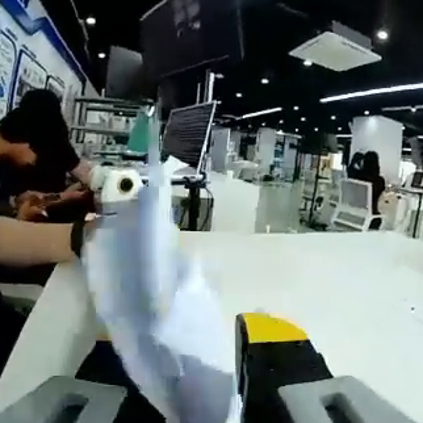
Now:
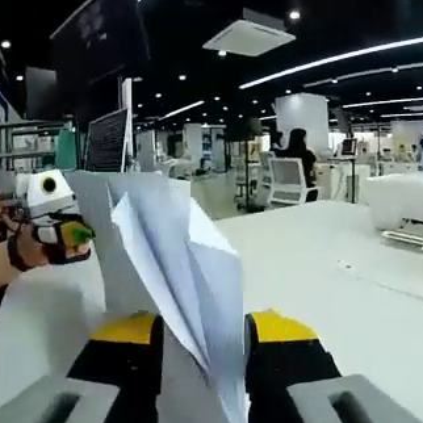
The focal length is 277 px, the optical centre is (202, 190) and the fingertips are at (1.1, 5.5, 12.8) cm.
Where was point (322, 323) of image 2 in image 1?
[369, 361]
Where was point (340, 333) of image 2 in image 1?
[392, 376]
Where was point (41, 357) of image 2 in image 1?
[65, 352]
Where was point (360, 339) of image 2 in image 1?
[411, 386]
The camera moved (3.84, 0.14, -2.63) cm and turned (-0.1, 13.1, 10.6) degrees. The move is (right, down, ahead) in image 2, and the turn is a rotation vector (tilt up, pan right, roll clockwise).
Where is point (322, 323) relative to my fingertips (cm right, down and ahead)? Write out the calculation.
In image 1: (369, 361)
Lens distortion: too large to triangulate
Depth ≈ 30.2 cm
Right of the camera ≈ 15.5 cm
Down from the camera ≈ 17.2 cm
Offset = (right, down, depth) - fingertips = (15.5, 17.2, 30.2) - (1.1, 5.5, 12.8) = (14.4, 11.7, 17.4) cm
Would closing now pinch that exact spot? no
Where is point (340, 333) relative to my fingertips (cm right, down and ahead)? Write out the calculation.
In image 1: (392, 376)
Lens distortion: too large to triangulate
Depth ≈ 27.4 cm
Right of the camera ≈ 16.9 cm
Down from the camera ≈ 17.4 cm
Offset = (right, down, depth) - fingertips = (16.9, 17.4, 27.4) - (1.1, 5.5, 12.8) = (15.8, 11.9, 14.6) cm
Would closing now pinch that exact spot? no
